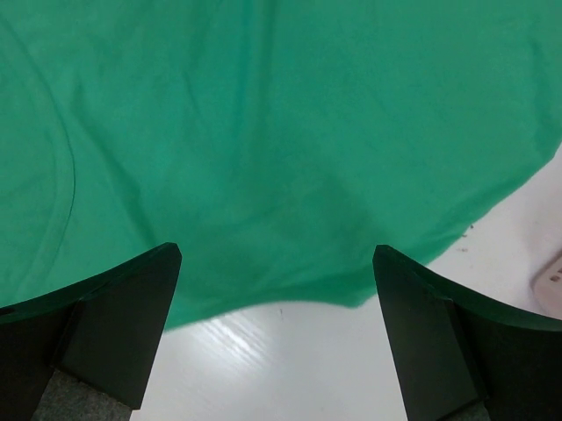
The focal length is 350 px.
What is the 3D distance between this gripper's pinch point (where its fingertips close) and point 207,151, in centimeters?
11.3

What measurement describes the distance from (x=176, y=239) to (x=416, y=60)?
21.6cm

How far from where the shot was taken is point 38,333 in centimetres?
6.7

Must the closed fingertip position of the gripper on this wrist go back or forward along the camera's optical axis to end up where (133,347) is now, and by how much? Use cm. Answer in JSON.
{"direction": "back", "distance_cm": 4.2}

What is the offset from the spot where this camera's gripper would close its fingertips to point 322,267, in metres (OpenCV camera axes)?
(0.033, 0.029, 0.130)

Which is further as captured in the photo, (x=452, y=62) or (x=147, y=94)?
(x=452, y=62)

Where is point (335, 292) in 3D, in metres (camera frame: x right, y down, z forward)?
(0.039, 0.071, 0.289)

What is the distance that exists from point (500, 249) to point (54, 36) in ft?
1.260

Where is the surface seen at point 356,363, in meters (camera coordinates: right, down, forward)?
(0.063, 0.145, 0.318)

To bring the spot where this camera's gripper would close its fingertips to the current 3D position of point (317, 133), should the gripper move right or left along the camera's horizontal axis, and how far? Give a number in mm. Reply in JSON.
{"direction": "right", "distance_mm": 26}

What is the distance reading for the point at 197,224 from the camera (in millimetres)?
246

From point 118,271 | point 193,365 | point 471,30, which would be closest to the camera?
point 118,271

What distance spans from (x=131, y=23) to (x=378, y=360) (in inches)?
13.13

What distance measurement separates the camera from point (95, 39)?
200mm

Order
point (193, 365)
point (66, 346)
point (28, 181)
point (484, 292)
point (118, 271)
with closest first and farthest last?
point (66, 346), point (118, 271), point (28, 181), point (193, 365), point (484, 292)

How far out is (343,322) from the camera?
30.1 centimetres

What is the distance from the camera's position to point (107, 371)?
0.304ft

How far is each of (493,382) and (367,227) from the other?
0.217 m

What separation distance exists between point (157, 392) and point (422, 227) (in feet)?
0.842

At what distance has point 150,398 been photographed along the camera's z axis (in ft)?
0.908

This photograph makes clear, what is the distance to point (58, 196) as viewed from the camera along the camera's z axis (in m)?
0.219

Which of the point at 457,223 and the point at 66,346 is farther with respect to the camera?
the point at 457,223

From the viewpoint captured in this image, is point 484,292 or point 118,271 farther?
point 484,292

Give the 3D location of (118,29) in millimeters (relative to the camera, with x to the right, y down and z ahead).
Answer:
(-100, -106, 201)

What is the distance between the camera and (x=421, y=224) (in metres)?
0.288

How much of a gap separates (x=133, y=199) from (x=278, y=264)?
0.115 m

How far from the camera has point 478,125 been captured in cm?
27.6
